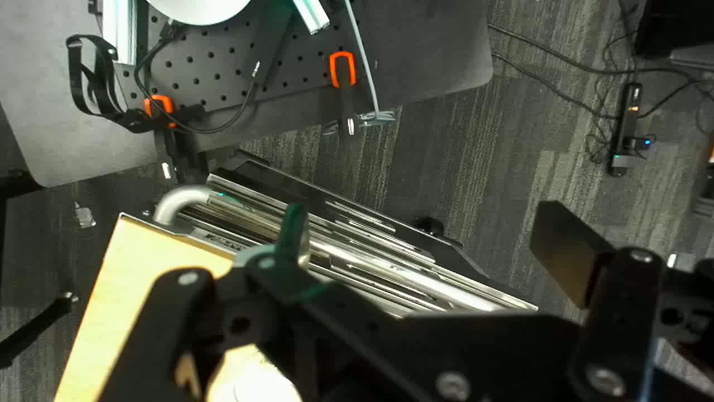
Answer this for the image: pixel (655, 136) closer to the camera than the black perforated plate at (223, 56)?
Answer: No
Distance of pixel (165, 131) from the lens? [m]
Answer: It's roughly 0.460 m from the lens.
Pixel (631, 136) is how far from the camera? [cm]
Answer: Estimated at 136.2 cm.
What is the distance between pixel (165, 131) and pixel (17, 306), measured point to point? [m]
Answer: Around 1.318 m, point to point.
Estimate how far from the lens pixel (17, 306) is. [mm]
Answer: Looks like 1335 mm.
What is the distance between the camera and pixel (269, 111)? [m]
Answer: It's roughly 0.473 m from the lens.
